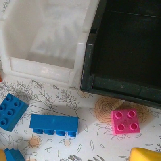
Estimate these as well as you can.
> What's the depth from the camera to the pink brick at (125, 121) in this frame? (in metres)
0.204 m
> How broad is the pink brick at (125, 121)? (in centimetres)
3.4 cm
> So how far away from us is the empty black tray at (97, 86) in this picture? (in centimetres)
20.8 cm
